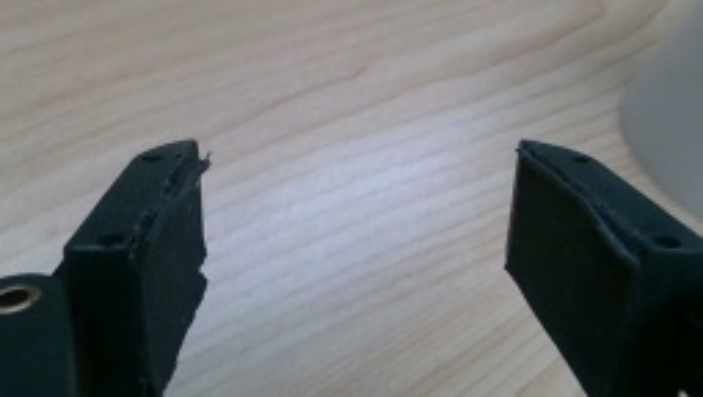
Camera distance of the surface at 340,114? ~20.8 cm
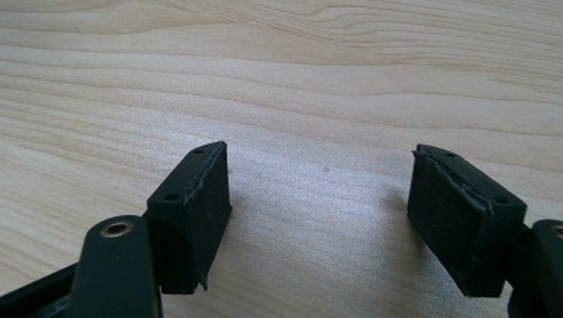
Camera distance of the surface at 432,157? ~7.9 cm
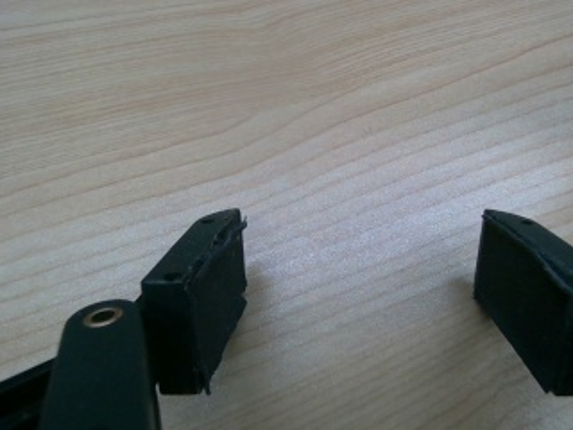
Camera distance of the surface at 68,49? ~16.6 cm
